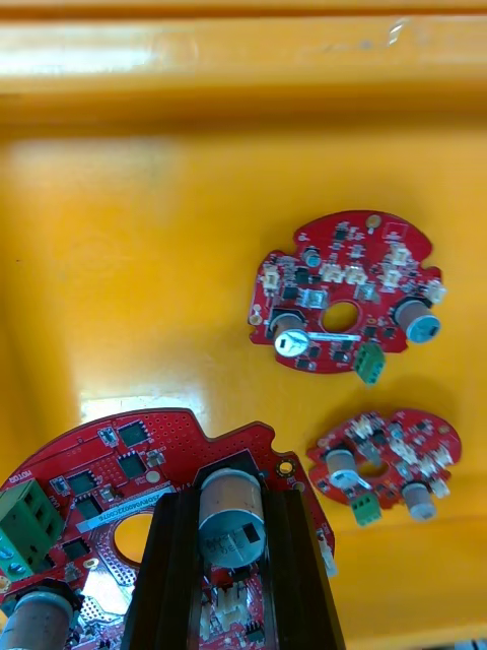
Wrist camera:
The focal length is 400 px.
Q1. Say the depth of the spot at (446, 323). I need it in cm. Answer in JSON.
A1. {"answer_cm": 21.4}

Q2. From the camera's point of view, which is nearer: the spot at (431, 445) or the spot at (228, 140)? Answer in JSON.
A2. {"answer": "spot at (228, 140)"}

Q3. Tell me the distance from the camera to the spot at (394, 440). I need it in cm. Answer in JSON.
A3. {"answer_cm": 22.6}

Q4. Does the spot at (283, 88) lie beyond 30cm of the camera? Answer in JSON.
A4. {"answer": false}

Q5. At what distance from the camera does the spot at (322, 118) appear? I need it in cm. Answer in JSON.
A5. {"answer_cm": 16.4}

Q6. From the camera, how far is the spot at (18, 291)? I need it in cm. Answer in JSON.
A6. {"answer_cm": 18.3}

